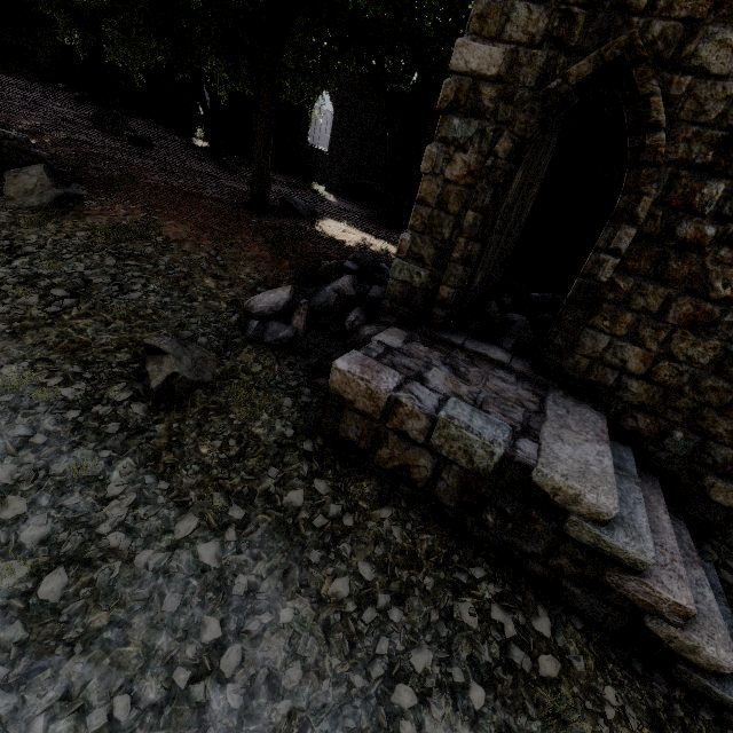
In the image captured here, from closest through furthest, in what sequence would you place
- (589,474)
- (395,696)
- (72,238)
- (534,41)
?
(395,696) → (589,474) → (534,41) → (72,238)

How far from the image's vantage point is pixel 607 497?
3713 millimetres

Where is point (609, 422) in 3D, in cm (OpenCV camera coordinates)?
(369, 84, 556)

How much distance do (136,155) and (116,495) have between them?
12586 mm

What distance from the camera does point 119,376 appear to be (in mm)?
5250

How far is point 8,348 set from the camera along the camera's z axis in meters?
5.17

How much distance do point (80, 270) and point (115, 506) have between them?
495cm

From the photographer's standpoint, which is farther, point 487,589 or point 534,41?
point 534,41

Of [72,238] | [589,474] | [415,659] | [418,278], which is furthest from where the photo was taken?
[72,238]

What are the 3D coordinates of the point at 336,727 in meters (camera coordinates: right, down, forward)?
(-0.26, 3.06, 3.10)

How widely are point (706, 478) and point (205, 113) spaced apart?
20.4 m

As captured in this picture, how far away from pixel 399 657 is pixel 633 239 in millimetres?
5556

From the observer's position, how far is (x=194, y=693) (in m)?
3.03

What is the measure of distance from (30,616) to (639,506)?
6155mm

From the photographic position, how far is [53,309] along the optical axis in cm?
584

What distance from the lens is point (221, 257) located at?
806 cm

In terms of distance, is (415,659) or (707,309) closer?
(415,659)

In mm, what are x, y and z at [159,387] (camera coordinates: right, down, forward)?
(-2792, 286, 4949)

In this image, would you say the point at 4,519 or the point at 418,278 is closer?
the point at 4,519

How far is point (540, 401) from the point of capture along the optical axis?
524cm

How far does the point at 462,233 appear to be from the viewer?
219 inches

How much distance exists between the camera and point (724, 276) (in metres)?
4.43

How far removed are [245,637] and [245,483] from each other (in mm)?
1575
